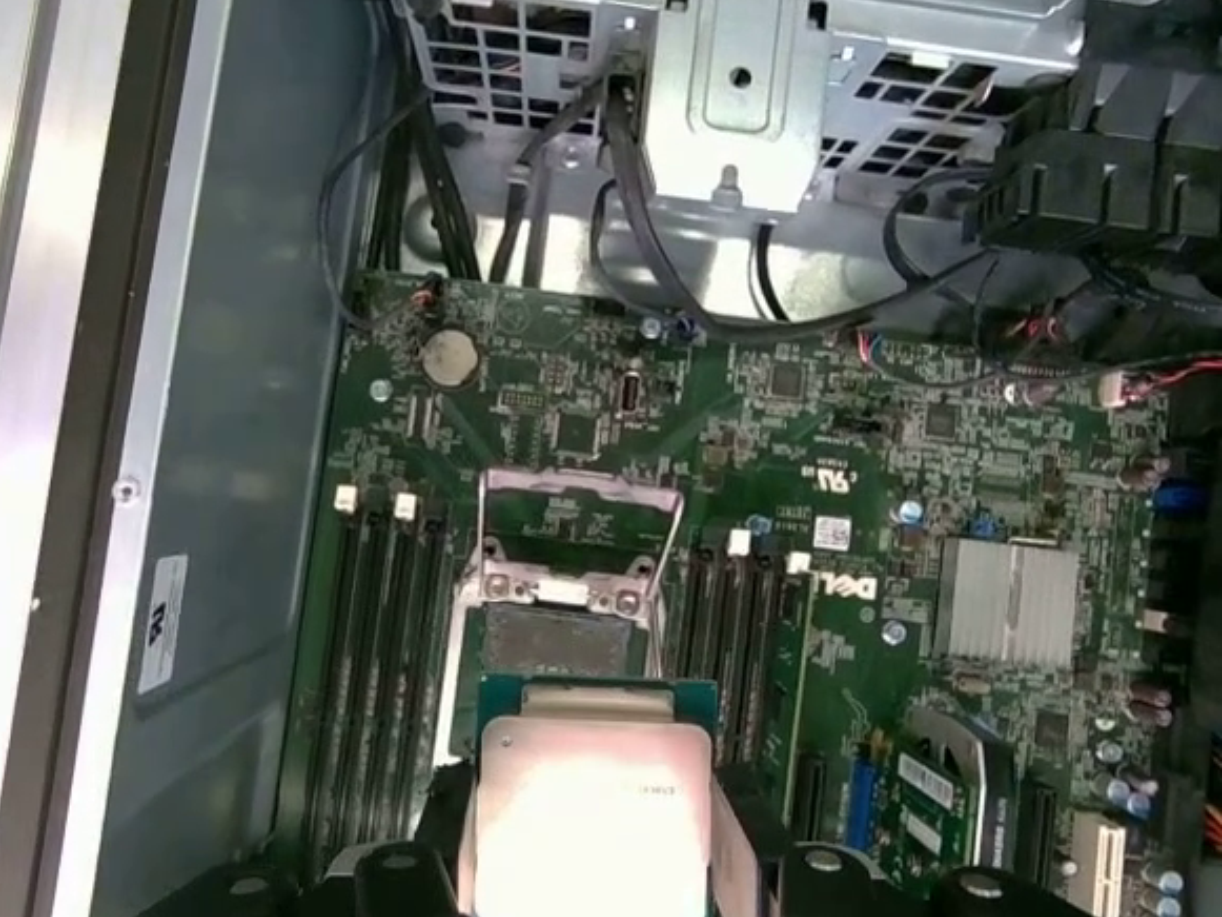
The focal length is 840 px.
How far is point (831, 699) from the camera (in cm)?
29.8
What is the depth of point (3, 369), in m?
0.324
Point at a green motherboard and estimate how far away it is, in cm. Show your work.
Pixel: (823, 556)
Edges: (309, 568), (1135, 671)
Span in the image = sqrt((1135 - 309)^2 + (671 - 568)^2) = 832 px
True span ≈ 30.1 cm
Depth = focal length * true span / span in the image = 840 * 30.1 / 832 = 30.4 cm
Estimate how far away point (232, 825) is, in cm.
26.4
